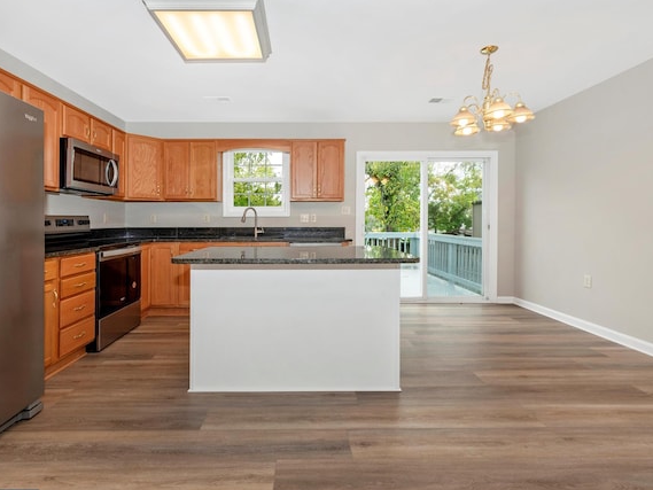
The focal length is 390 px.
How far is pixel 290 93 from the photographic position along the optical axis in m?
3.98

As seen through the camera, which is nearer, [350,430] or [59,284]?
[350,430]

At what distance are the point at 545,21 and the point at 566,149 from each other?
6.82 ft

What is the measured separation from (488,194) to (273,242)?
2975mm

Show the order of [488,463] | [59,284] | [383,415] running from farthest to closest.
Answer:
[59,284] > [383,415] > [488,463]

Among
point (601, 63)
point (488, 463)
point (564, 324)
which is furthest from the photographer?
point (564, 324)

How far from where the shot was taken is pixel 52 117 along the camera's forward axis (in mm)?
3259

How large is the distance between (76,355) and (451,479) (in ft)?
9.65

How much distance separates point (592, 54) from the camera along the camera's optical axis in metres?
3.17

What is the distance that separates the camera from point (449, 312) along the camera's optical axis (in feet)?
15.5

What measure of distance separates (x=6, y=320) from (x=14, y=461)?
0.66m

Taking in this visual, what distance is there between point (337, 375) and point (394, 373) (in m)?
0.36

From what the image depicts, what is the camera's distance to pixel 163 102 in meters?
4.27

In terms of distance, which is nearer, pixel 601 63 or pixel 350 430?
pixel 350 430

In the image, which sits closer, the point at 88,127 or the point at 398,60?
the point at 398,60

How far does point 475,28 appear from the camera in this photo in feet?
8.80

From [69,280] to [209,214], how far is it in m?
2.41

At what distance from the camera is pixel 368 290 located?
251 cm

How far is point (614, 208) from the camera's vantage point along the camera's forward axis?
3.66 m

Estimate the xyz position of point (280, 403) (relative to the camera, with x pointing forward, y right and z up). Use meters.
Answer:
(2.34, -0.28, -0.96)

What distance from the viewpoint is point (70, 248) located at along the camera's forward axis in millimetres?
2995

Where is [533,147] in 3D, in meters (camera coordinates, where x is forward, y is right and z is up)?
(4.86, 2.55, 1.21)

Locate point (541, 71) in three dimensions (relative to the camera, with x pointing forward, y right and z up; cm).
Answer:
(350, 191, 154)
